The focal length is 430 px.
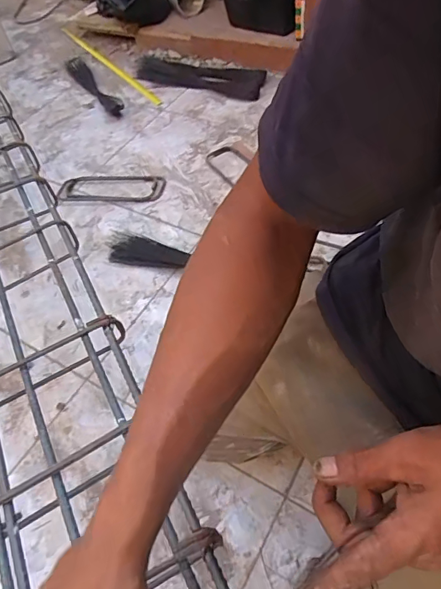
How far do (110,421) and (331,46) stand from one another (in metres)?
0.687

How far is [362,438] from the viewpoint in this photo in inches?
17.60

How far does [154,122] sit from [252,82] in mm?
322

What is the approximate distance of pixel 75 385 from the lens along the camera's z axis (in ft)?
2.546

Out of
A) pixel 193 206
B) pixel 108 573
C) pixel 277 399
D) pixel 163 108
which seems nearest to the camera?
pixel 108 573

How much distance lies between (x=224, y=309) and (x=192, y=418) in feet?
0.244

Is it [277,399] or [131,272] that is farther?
[131,272]

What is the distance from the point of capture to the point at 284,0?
4.061ft

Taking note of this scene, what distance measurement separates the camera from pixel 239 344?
28.6 cm

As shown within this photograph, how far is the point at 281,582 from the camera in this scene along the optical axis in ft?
1.879

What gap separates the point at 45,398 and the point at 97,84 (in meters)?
1.115

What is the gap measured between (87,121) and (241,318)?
1.210 meters

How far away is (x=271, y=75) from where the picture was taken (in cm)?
129.8

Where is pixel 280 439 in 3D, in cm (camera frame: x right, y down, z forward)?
(7.6, 18.5, 54.8)

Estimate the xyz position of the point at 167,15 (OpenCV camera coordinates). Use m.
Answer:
(-0.183, -0.966, 1.484)

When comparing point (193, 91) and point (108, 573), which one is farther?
point (193, 91)

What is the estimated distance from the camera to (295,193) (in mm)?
249

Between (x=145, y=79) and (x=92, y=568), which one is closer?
(x=92, y=568)

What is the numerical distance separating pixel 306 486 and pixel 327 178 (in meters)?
0.536

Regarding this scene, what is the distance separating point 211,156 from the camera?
1132mm

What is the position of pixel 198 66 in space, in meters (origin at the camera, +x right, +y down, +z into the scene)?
(-0.074, -0.750, 1.409)

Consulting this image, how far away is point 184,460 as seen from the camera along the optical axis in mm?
279

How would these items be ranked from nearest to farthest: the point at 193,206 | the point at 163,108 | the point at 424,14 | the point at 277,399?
the point at 424,14, the point at 277,399, the point at 193,206, the point at 163,108
